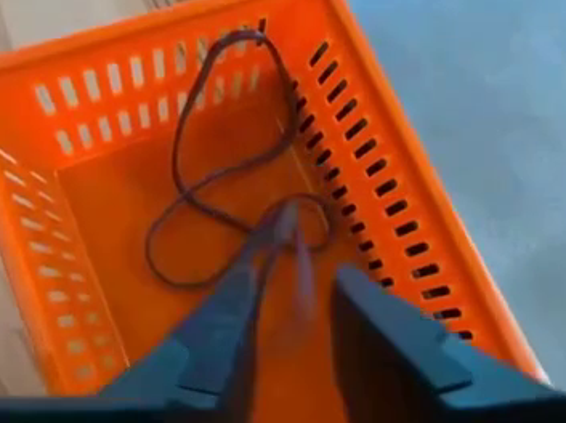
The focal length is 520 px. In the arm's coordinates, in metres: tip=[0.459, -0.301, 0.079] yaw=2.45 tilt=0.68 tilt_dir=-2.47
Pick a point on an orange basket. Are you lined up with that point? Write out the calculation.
Orange basket: pixel (209, 183)
Where the gripper would land if it went straight down: (245, 314)
Error right in the image: about -0.014 m
Error up in the image: about 0.047 m
Image right, in the arm's axes = (cos(yaw), sin(yaw)) = (cos(2.45), sin(2.45)) = (-0.770, 0.638)
Image up, in the arm's axes = (-sin(yaw), cos(yaw)) = (-0.638, -0.770)
Move = error right * image right + error up * image up = -0.014 * (-0.770, 0.638) + 0.047 * (-0.638, -0.770) = (-0.019, -0.045) m
New position = tip + move = (0.459, -0.301) + (-0.019, -0.045) = (0.440, -0.346) m
Length of the move = sqrt((-0.019)^2 + (-0.045)^2) = 0.049 m
Lined up (within 0.02 m)? 0.049 >= 0.02, so no
